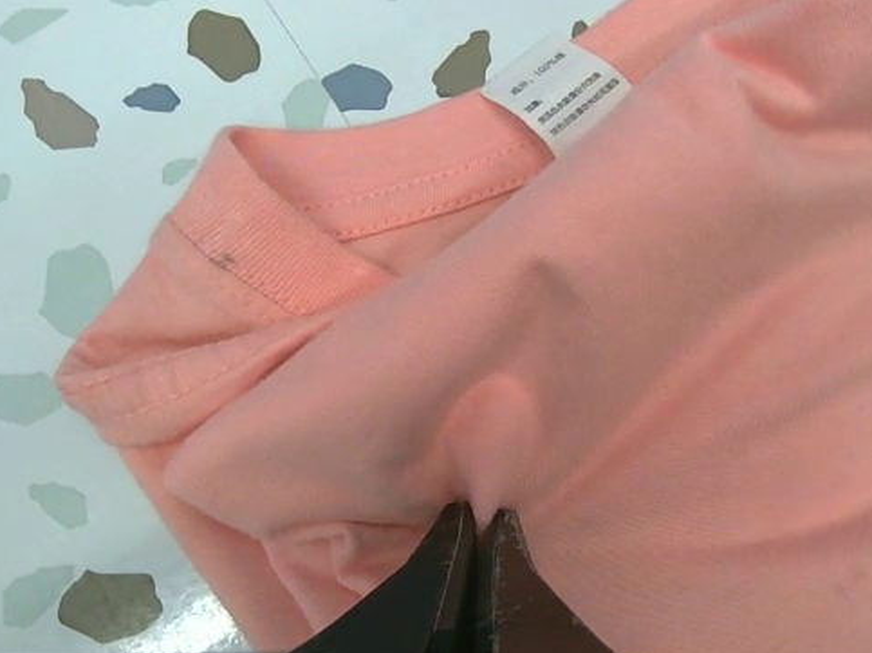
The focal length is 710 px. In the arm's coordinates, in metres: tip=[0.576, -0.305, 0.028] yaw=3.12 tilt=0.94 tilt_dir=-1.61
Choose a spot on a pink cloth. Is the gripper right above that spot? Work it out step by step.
Pink cloth: pixel (726, 331)
Spot straight below the gripper: (482, 523)
Gap right in the image ≈ 0.053 m
Gap up in the image ≈ 0.042 m
Image right, in the arm's axes = (cos(yaw), sin(yaw)) = (cos(3.12), sin(3.12)) = (-1.000, 0.022)
Image up, in the arm's axes = (-sin(yaw), cos(yaw)) = (-0.022, -1.000)
Move = gap right × image right + gap up × image up = 0.053 × (-1.000, 0.022) + 0.042 × (-0.022, -1.000) = (-0.054, -0.041) m
Goal = tip + move = (0.576, -0.305) + (-0.054, -0.041) = (0.522, -0.346) m
Length of the move = √((-0.054)² + (-0.041)²) = 0.068 m
Lined up (within 0.02 m)? 0.068 ≥ 0.02, so no
